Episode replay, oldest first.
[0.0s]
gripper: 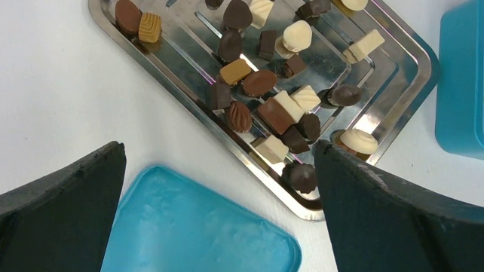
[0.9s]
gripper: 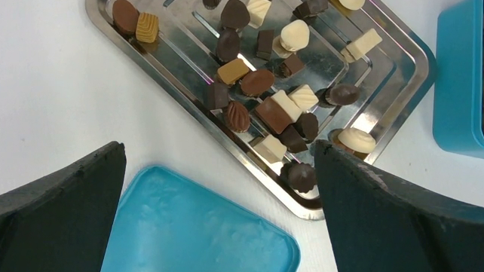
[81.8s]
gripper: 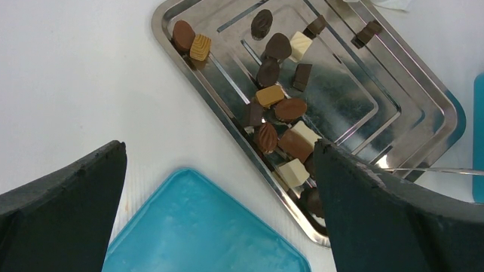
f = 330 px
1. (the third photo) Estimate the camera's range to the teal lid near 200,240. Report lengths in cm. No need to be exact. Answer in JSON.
{"result_cm": 34}
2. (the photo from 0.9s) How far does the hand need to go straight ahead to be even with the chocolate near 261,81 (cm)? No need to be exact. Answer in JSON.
{"result_cm": 15}
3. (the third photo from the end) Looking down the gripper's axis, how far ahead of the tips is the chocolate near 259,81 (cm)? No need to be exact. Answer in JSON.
{"result_cm": 15}
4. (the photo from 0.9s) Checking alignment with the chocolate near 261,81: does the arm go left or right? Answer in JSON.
{"result": "right"}
